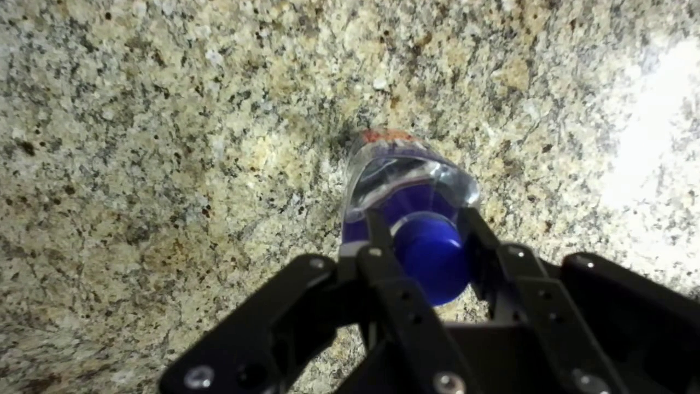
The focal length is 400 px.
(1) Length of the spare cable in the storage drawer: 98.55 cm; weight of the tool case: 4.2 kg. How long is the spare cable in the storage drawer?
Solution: The spare cable is 98.55 cm long.
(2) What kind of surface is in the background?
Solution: A speckled granite-like surface
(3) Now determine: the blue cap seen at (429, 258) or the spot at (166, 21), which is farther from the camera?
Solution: the spot at (166, 21)
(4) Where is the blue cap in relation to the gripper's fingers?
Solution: The blue cap is between the black fingers of the gripper.
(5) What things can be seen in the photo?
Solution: A clear bottle with a blue cap, a black gripper and a speckled stone surface are in view.
